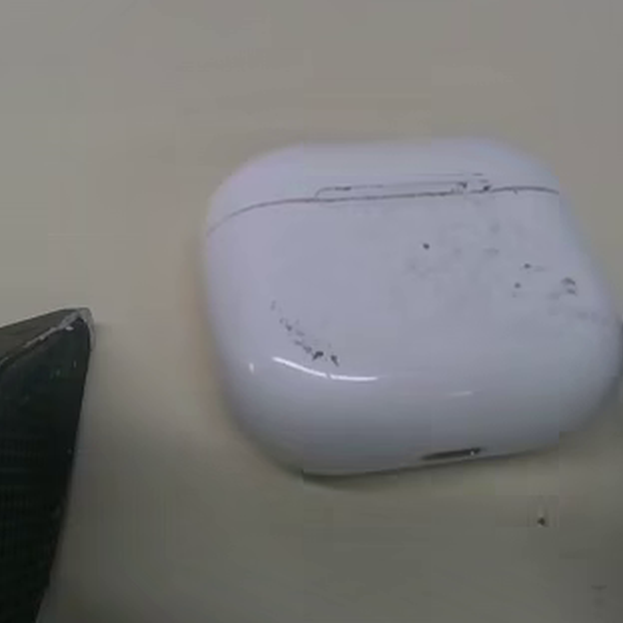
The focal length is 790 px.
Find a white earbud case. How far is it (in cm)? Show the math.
Pixel: (406, 302)
Endpoints: (211, 327), (599, 274)
Size in the image = sqrt((599 - 211)**2 + (327 - 274)**2) = 392 px
Physical size ~ 4.8 cm
Depth = focal length * physical size / size in the image = 790 * 4.8 / 392 = 9.7 cm
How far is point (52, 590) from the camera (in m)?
0.086
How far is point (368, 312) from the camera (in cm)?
8.9
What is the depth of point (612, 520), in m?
0.098
